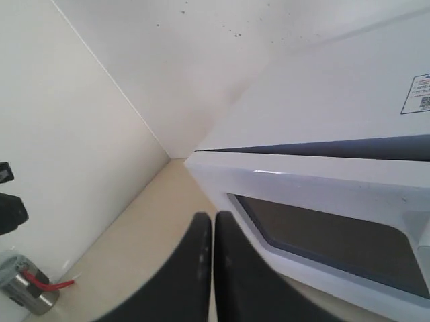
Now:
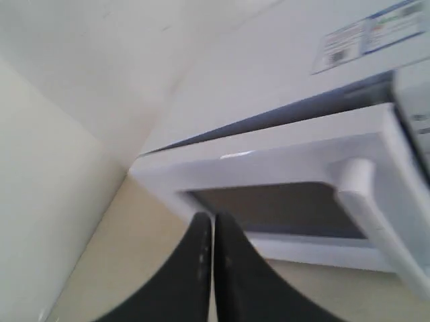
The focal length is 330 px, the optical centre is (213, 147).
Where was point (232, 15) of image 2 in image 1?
[316, 32]
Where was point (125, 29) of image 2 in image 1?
[206, 25]
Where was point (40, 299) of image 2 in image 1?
[63, 259]
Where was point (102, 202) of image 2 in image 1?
[138, 182]
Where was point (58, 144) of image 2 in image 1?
[113, 118]
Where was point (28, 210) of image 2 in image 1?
[72, 173]
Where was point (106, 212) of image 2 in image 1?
[140, 193]
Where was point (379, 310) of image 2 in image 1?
out of view
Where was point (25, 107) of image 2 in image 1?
[92, 77]
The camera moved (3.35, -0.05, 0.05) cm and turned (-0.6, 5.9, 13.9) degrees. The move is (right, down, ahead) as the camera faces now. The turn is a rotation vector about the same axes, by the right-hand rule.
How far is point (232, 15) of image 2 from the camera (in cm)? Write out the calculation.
Match in image 1: (316, 32)
Lens distortion: small
Without the rotation = (316, 32) rotated by (0.6, -5.9, -13.9) degrees = (250, 14)
Shift in x = 250 - 232 = 18 px
Pixels from centre = 250 - 213 = 37 px
Depth = (focal length * move right - pixels from centre * move ahead) / shift = (330 * 3.35 - 37 * 0.05) / 18 = (1105.5 - 1.85) / 18 = 1103.65 / 18 = 61.3 cm
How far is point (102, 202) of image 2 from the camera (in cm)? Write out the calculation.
Match in image 1: (138, 182)
Lens distortion: small
Without the rotation = (138, 182) rotated by (0.6, -5.9, -13.9) degrees = (112, 201)
Shift in x = 112 - 102 = 10 px
Pixels from centre = 112 - 213 = -101 px
Depth = (focal length * move right - pixels from centre * move ahead) / shift = (330 * 3.35 - (-101) * 0.05) / 10 = (1105.5 - (-5.05)) / 10 = 1110.55 / 10 = 111.1 cm
